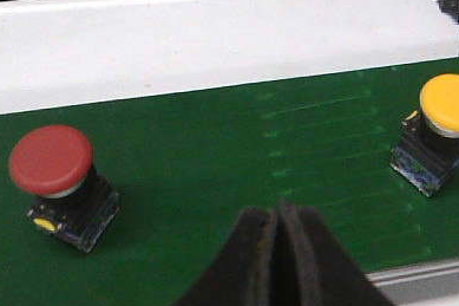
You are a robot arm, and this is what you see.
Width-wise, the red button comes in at 0.037 m.
